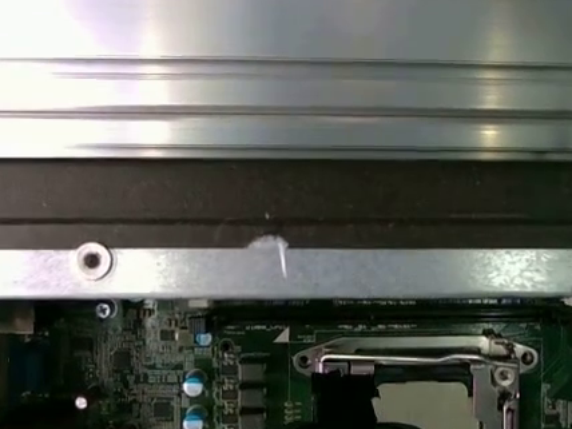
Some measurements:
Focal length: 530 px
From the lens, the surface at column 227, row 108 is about 24 cm away.
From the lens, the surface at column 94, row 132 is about 24 cm away.
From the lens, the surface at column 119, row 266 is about 7 cm away.
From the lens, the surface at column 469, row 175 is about 7 cm away.
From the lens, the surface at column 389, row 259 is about 7 cm away.
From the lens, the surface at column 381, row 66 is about 24 cm away.
